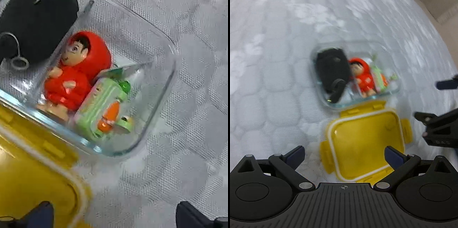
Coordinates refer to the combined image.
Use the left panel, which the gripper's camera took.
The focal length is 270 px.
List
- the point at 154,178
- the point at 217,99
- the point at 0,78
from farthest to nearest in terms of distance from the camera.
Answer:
the point at 217,99 → the point at 154,178 → the point at 0,78

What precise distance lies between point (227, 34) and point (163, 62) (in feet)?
0.430

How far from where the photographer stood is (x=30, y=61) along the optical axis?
8.87 inches

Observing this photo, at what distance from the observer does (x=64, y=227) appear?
25.1 cm

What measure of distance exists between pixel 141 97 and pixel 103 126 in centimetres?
7.5

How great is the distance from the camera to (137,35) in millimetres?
309

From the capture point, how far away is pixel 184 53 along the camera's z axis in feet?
1.081

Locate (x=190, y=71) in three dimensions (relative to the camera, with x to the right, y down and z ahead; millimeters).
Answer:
(97, -56, 329)

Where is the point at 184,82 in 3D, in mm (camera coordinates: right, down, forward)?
(86, -40, 324)

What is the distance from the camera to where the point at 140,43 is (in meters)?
0.309

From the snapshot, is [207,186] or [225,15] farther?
[225,15]

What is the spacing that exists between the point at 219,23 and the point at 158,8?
0.104 m

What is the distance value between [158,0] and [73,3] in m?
0.145

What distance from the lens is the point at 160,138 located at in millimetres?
303

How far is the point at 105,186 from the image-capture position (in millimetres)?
275

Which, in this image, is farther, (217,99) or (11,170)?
(217,99)

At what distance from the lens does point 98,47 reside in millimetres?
245
